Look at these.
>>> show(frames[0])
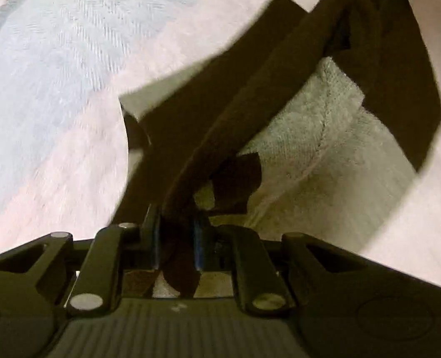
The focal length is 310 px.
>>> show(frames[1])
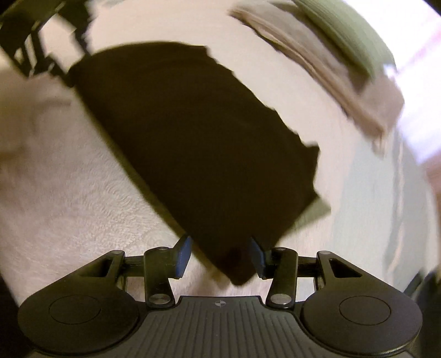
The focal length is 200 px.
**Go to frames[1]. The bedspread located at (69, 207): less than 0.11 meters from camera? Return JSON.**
{"answer": false}

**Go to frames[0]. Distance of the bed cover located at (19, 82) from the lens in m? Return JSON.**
{"answer_m": 0.309}

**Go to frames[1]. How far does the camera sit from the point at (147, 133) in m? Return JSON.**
{"answer_m": 0.210}

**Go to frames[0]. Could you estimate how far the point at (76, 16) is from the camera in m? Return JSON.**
{"answer_m": 0.307}

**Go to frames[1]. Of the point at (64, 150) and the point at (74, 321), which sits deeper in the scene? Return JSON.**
{"answer": "point at (64, 150)"}

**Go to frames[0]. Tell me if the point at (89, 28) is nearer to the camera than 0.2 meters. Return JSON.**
{"answer": false}

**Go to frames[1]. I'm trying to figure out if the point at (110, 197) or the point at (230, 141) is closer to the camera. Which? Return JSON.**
{"answer": "point at (110, 197)"}

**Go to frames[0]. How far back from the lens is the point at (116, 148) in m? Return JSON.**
{"answer_m": 0.286}

